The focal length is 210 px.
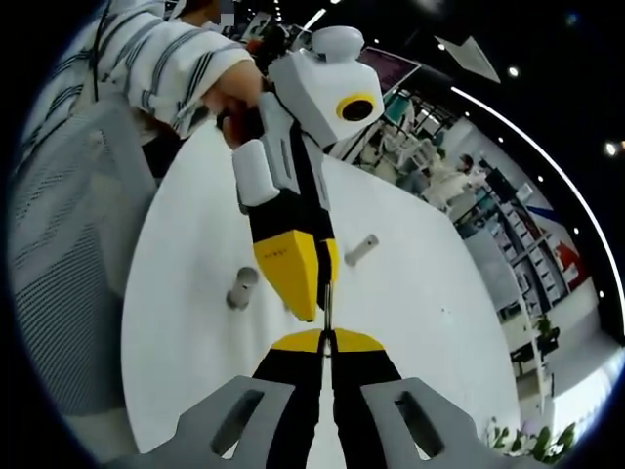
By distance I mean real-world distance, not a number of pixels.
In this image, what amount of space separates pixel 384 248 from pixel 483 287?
0.707m

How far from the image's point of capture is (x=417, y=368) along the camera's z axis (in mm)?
277

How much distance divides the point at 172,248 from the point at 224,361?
141mm

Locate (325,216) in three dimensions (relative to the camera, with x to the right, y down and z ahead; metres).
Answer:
(0.002, -0.016, 0.146)

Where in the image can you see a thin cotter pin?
(329, 306)

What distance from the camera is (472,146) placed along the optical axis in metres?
4.013

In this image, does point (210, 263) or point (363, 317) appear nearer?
point (210, 263)

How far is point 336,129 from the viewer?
5.42 inches

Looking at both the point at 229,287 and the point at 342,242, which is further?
the point at 342,242

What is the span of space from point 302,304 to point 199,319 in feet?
0.483

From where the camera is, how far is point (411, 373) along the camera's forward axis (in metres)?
0.264

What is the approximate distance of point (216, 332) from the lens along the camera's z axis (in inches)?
6.99

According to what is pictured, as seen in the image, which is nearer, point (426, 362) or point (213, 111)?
point (213, 111)

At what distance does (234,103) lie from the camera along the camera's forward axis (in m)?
0.120

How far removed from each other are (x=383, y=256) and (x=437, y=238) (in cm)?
39.7

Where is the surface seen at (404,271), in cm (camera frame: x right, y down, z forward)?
(17.9, 7.0, 42.4)

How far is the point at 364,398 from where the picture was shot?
49 mm

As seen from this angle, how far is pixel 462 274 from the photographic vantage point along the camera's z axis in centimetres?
63.1
